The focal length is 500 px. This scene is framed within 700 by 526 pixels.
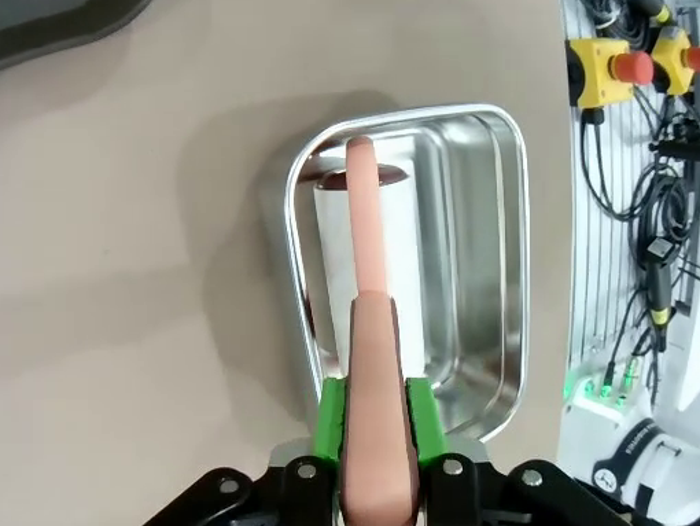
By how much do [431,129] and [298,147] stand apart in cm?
7.4

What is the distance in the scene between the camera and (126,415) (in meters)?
0.218

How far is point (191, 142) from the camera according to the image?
0.680 feet

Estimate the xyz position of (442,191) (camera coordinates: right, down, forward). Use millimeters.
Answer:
(52, -40, 275)

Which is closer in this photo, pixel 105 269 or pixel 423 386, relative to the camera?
pixel 423 386

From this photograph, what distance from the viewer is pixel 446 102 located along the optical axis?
0.270 meters

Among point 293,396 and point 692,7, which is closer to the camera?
point 293,396

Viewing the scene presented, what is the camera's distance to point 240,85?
21.1cm

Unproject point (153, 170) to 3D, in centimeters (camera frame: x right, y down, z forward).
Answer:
(-8.5, -4.0, 20.2)

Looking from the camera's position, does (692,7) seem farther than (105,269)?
Yes

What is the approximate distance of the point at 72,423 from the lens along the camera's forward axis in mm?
204

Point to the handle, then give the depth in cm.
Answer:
(371, 283), 17.4 cm

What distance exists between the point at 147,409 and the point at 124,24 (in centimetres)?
17.3

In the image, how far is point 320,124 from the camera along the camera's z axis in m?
0.236

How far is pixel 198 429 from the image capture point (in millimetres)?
238

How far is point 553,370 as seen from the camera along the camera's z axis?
38.6 cm

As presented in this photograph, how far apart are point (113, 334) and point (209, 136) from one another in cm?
9.9

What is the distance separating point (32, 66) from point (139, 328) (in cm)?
12.6

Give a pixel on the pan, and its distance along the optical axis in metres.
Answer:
(483, 283), 0.278 metres
